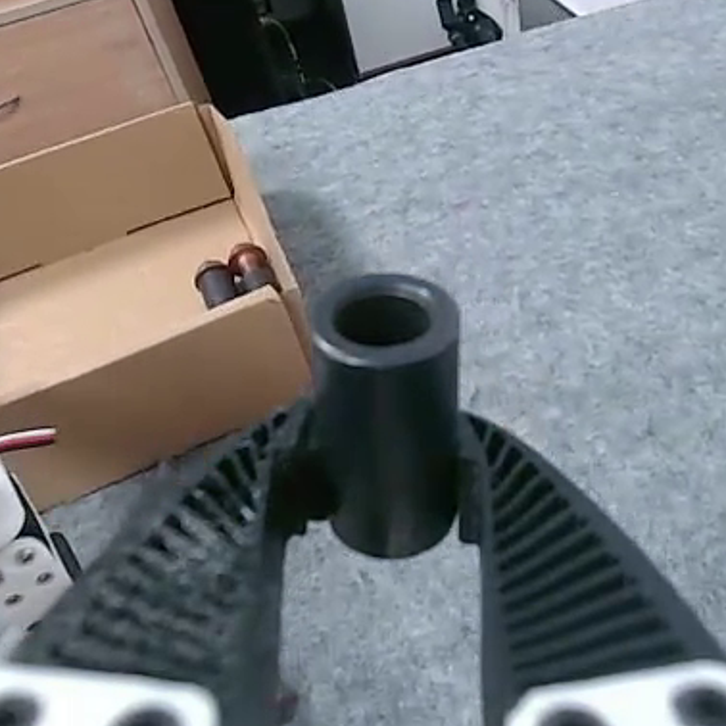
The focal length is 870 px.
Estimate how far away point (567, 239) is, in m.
0.444
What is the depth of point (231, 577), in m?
0.094
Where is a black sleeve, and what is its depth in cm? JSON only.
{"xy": [387, 385], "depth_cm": 11.1}
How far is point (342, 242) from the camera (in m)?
0.475
